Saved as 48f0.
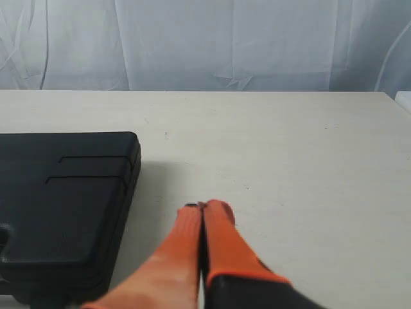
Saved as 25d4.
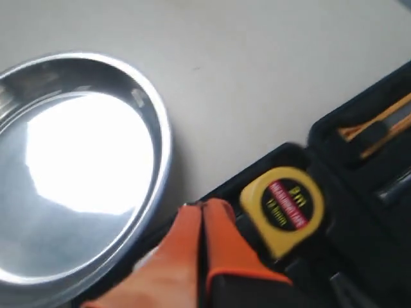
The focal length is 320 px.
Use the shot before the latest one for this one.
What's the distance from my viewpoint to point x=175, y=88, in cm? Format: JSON {"result_cm": 76.0}
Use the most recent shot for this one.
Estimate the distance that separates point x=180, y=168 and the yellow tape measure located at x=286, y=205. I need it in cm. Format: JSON {"result_cm": 10.5}
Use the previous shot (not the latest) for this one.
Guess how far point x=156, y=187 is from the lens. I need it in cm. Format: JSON {"result_cm": 41.9}
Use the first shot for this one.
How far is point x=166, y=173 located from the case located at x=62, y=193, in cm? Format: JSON {"result_cm": 15.2}
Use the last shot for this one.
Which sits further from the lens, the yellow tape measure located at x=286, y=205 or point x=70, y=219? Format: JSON {"result": "point x=70, y=219"}
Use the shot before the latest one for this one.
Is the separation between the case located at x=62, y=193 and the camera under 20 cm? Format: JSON {"result": false}
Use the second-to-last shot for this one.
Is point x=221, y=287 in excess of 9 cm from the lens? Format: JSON {"result": false}
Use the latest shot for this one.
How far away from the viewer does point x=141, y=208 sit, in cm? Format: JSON {"result_cm": 27.7}
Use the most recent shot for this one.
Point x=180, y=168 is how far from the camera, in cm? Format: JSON {"result_cm": 30.3}
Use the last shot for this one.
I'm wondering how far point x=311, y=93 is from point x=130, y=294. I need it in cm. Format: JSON {"result_cm": 29.5}
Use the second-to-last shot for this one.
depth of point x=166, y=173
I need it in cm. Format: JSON {"result_cm": 44.3}
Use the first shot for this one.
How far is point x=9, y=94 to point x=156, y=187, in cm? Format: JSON {"result_cm": 48.2}
